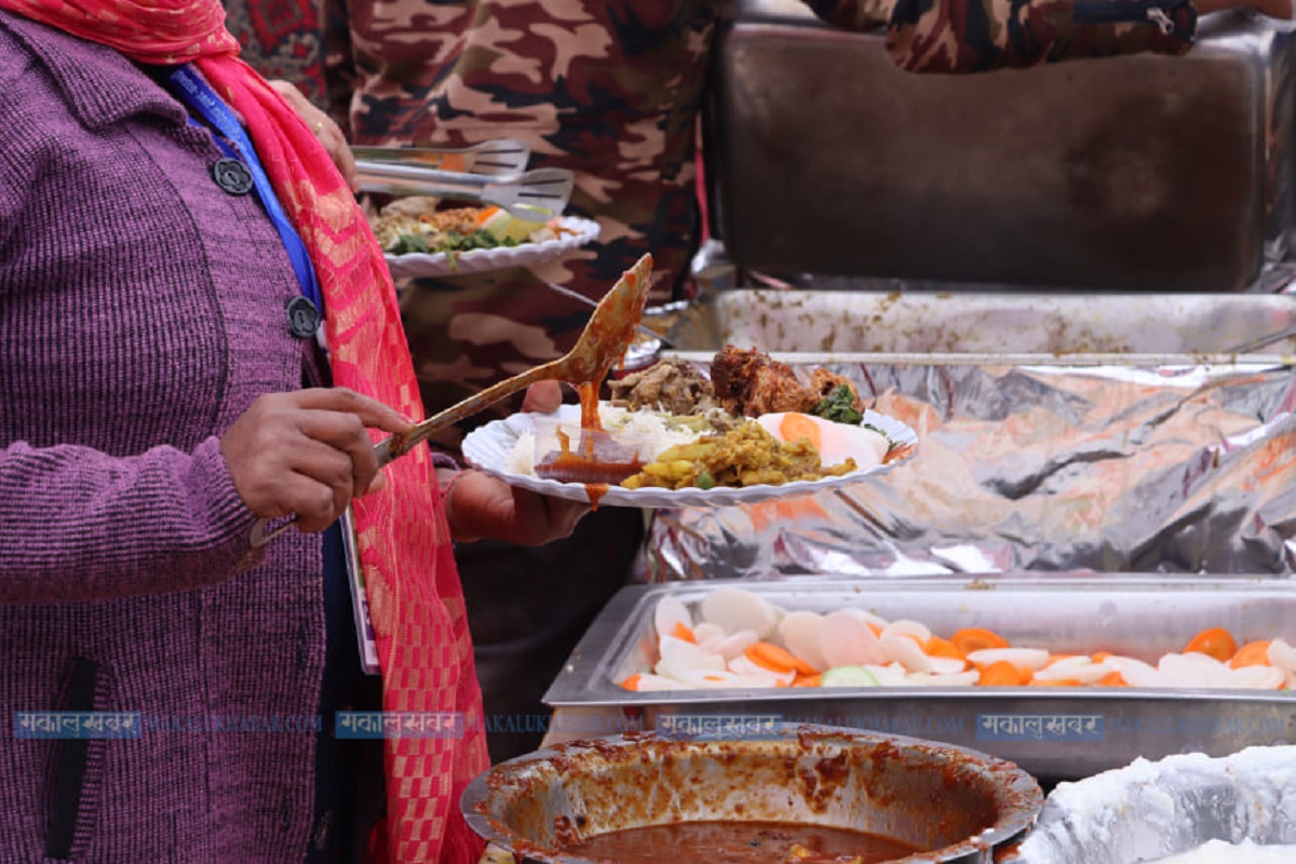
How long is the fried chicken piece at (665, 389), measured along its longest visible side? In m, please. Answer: 0.06
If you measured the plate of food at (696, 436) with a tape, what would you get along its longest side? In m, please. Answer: 0.24
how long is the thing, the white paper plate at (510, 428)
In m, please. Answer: 0.24
